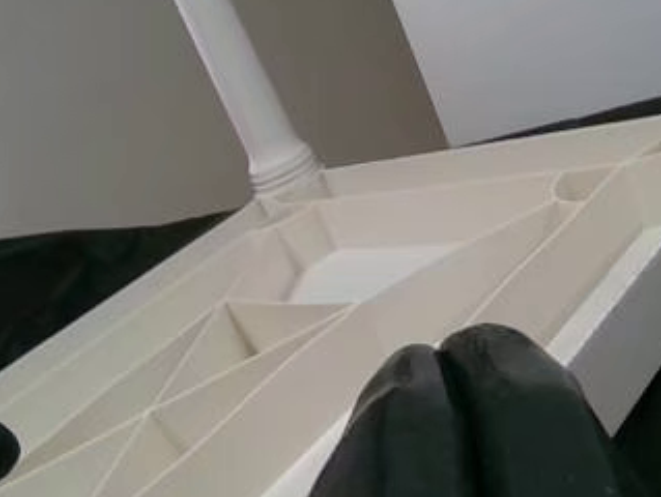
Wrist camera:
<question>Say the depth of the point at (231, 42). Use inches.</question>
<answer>22.3in.</answer>
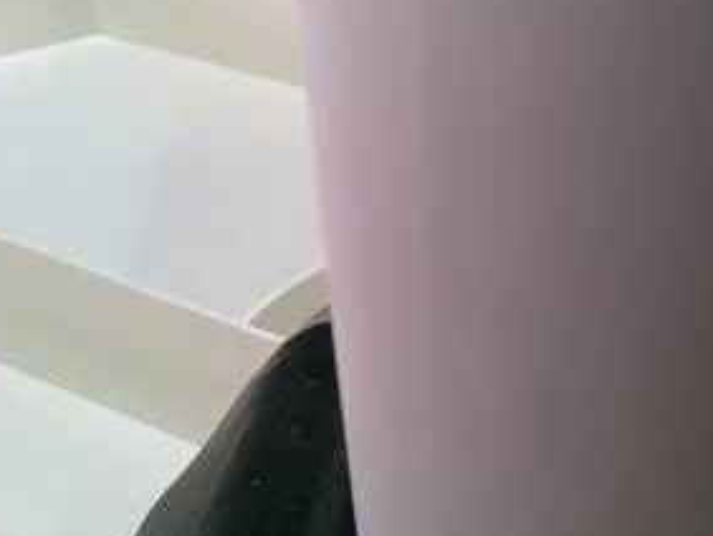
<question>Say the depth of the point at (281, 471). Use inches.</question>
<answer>2.6in.</answer>
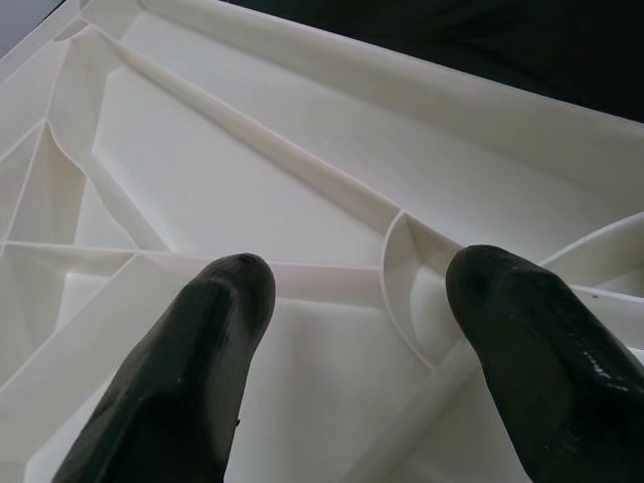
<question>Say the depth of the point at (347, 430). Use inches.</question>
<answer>4.2in.</answer>
